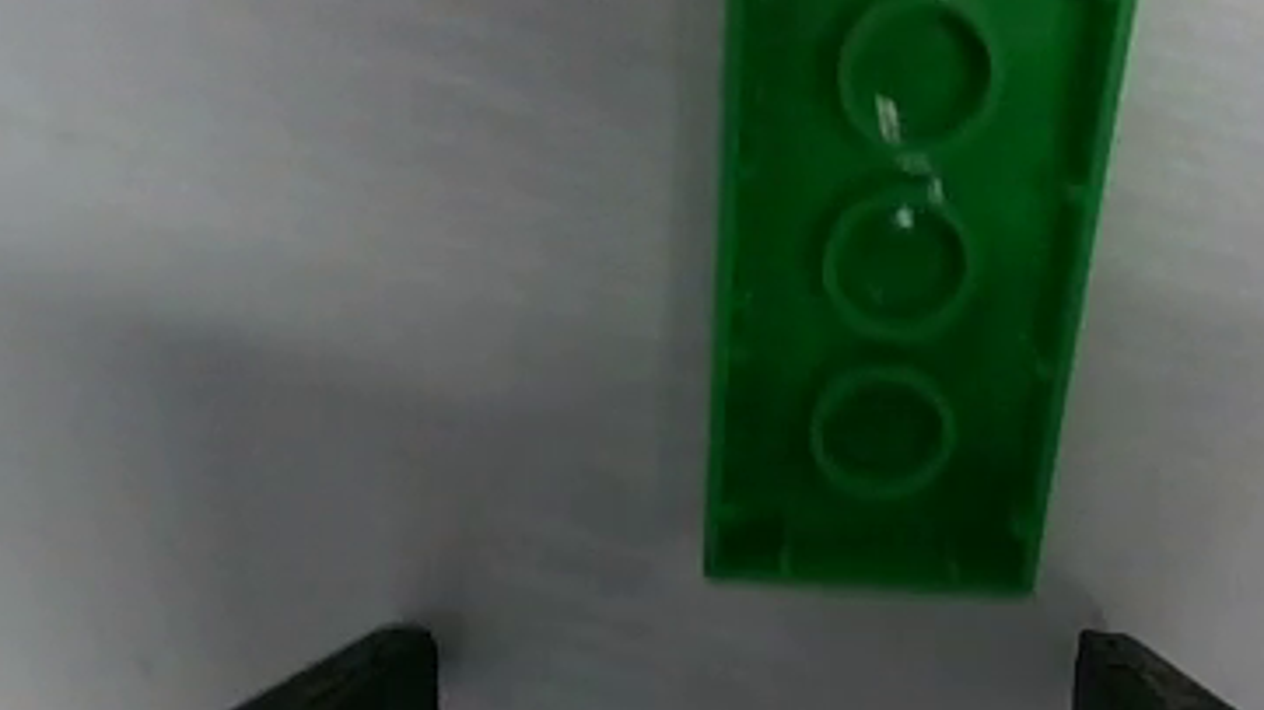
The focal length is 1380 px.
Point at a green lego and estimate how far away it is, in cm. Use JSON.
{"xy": [929, 12], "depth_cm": 11.0}
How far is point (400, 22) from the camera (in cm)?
11.8
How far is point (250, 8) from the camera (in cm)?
11.8
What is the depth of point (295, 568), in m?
0.146
